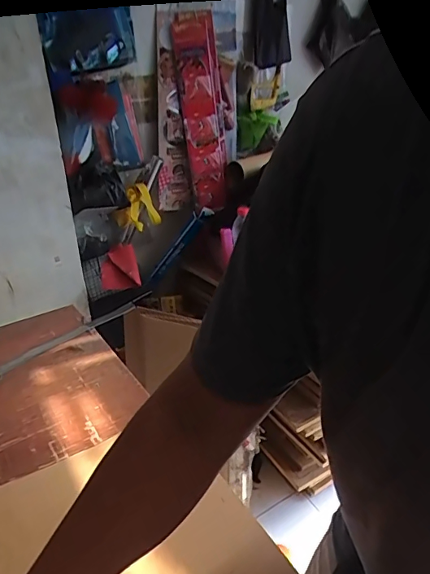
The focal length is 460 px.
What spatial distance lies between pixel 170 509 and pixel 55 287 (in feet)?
3.375

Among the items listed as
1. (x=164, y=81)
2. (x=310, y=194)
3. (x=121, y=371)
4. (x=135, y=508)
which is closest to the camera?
(x=310, y=194)

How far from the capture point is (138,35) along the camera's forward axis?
1248 mm

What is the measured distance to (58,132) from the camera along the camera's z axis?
1.078m

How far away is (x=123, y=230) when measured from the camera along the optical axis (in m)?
1.419

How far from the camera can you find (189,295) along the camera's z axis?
5.100ft

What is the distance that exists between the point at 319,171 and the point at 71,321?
0.850 m

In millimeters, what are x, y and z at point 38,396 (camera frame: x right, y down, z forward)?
(-314, 195, 814)

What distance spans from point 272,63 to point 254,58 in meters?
0.077

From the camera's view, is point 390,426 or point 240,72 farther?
point 240,72

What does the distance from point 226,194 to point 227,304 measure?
1.171m

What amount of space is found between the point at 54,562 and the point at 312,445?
102.8cm

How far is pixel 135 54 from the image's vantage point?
1256mm

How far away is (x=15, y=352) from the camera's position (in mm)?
923

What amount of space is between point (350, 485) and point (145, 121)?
48.62 inches

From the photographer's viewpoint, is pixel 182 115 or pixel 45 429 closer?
pixel 45 429

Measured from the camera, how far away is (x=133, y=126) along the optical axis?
1324 millimetres

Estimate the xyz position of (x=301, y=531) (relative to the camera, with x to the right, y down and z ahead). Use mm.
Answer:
(294, 824, 1557)

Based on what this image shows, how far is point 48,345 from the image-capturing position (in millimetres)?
943

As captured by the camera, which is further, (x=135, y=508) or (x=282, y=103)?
(x=282, y=103)

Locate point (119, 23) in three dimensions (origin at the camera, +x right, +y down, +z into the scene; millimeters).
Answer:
(-248, -687, 1186)

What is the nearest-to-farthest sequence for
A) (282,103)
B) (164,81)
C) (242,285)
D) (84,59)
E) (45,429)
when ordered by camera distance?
(242,285) → (45,429) → (84,59) → (164,81) → (282,103)

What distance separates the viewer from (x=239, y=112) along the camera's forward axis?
1.497 meters
